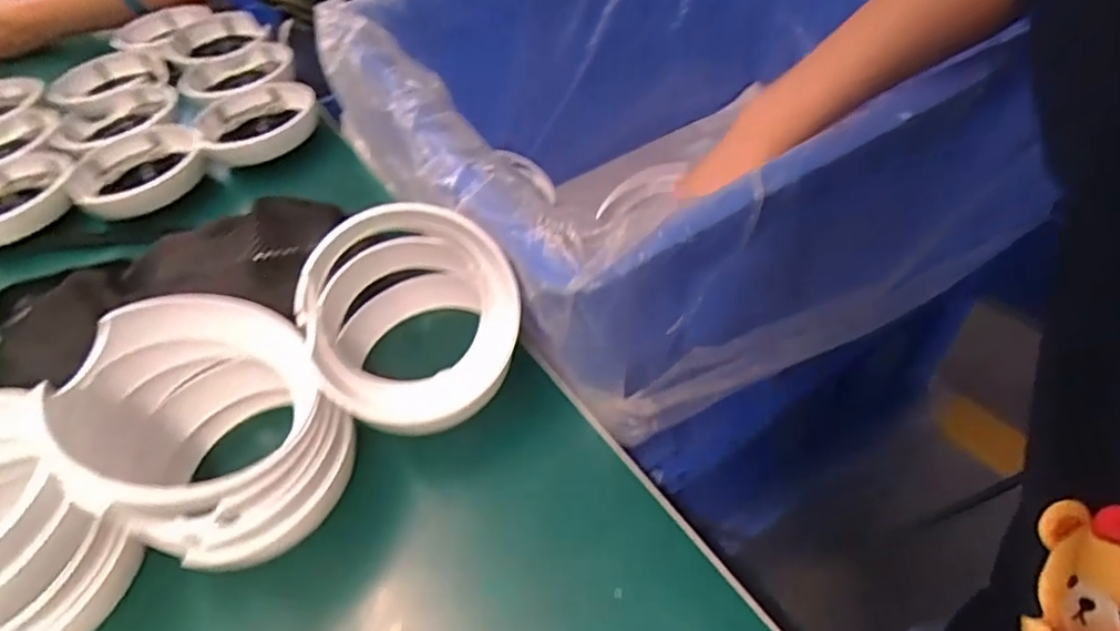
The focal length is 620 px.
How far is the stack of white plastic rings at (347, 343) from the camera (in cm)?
37.1
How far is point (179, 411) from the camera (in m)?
0.29
